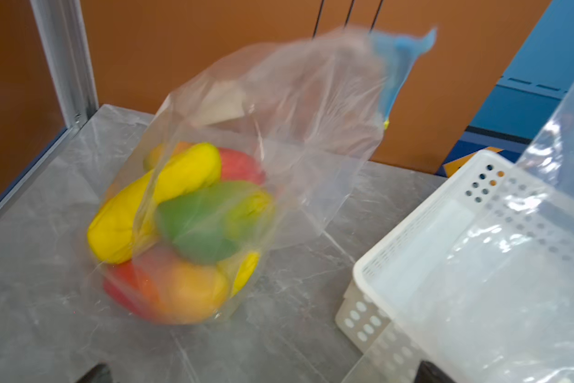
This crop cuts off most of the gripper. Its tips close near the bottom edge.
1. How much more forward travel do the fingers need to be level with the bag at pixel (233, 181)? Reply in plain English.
The gripper's remaining advance to be level with the bag at pixel (233, 181) is 16.3 cm.
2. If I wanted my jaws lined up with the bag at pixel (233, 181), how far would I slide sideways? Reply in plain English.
The sideways correction needed to align the end effector with the bag at pixel (233, 181) is 2.5 cm left.
